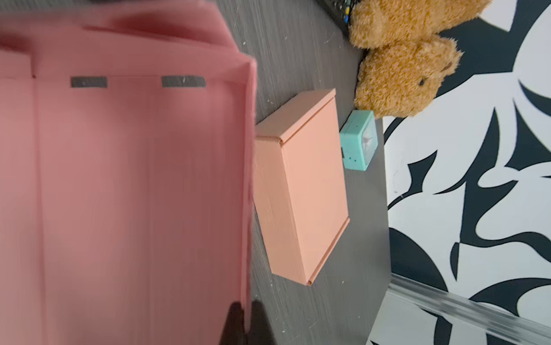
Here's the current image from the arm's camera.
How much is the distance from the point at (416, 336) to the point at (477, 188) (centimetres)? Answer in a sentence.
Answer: The distance of the point at (416, 336) from the point at (477, 188) is about 33.0 centimeters.
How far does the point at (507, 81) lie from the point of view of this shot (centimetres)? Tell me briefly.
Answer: The depth at the point at (507, 81) is 48.0 centimeters.
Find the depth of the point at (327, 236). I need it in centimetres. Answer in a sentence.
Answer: Looking through the camera, the point at (327, 236) is about 32.1 centimeters away.
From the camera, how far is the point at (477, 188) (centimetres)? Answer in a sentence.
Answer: Looking through the camera, the point at (477, 188) is about 58.5 centimeters away.
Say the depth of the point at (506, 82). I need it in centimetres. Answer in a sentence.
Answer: The range from the camera to the point at (506, 82) is 48.2 centimeters.
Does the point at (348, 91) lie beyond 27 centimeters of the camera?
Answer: Yes
